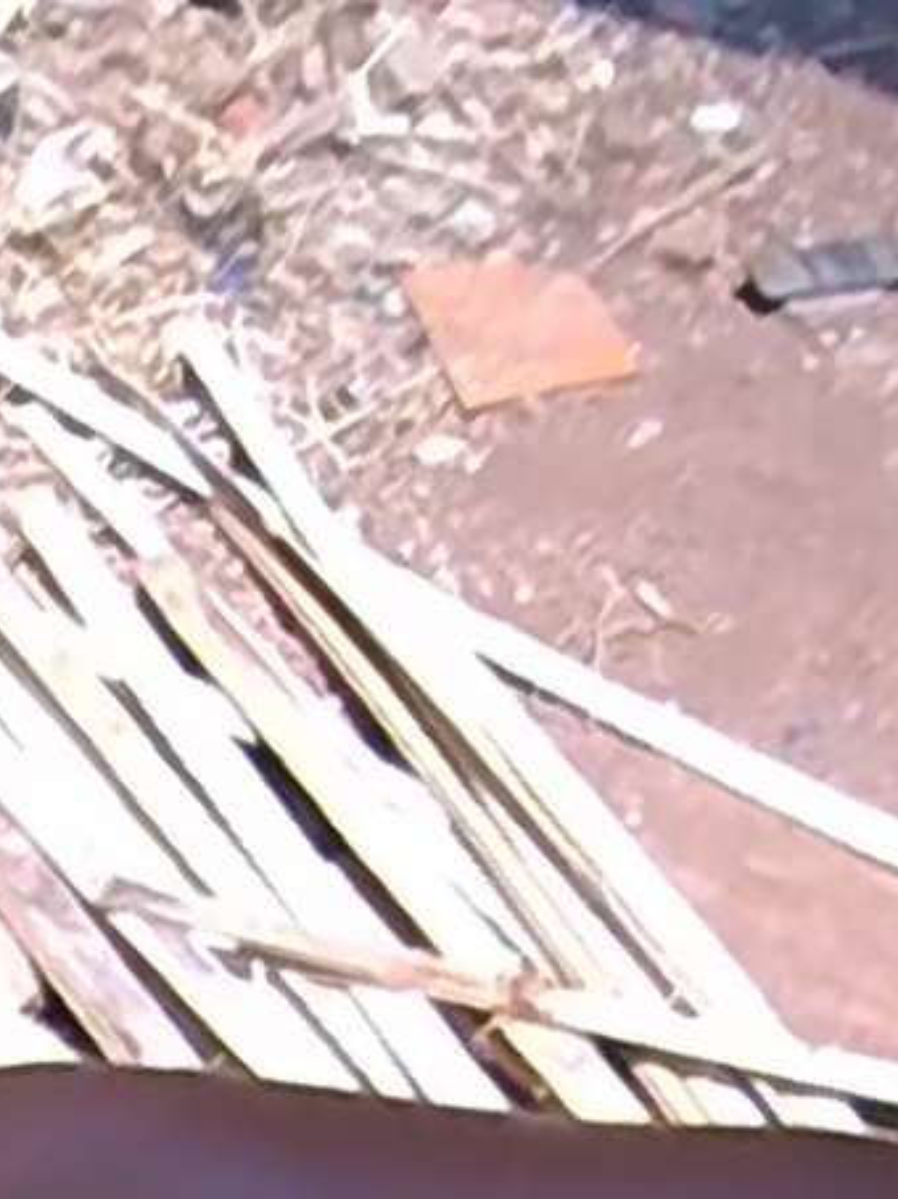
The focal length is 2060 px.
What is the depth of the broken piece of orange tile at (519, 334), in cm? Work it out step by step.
Edge pixels: (425, 336), (629, 336)
True span: about 13.9 cm
Span in the image = 629 - 425 = 204 px
Depth = focal length * true span / span in the image = 2060 * 13.9 / 204 = 140.4 cm
